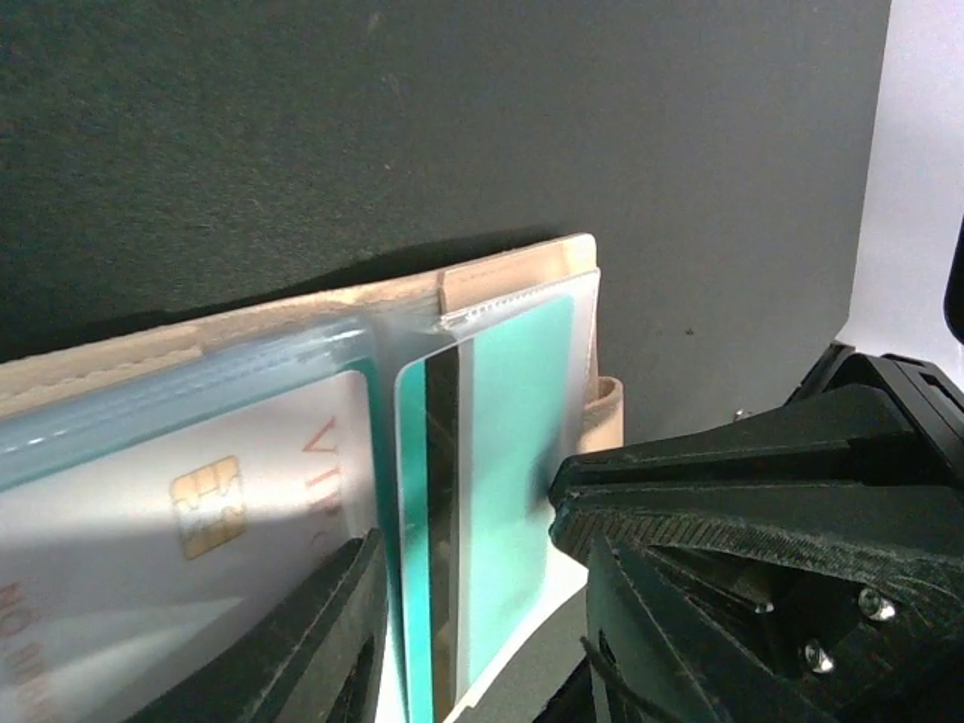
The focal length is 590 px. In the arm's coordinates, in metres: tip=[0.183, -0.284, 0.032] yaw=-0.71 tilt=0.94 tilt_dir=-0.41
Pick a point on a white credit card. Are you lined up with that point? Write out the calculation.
White credit card: pixel (145, 556)
Going straight down, the gripper lands at: (414, 538)
Offset right in the picture ≈ -0.044 m
Offset up in the picture ≈ 0.018 m (as if seen from straight overhead; perspective puts the point's pixel below the landing spot)
Picture right, in the arm's axes = (cos(yaw), sin(yaw)) = (cos(-0.71), sin(-0.71)) = (0.758, -0.652)
Picture up, in the arm's axes = (-sin(yaw), cos(yaw)) = (0.652, 0.758)
Move = offset right · picture right + offset up · picture up = -0.044 · (0.758, -0.652) + 0.018 · (0.652, 0.758) = (-0.022, 0.042) m
New position = tip + move = (0.183, -0.284) + (-0.022, 0.042) = (0.161, -0.242) m
Distance to move = √((-0.022)² + 0.042²) = 0.047 m
Lined up (within 0.02 m)? 0.047 ≥ 0.02, so no
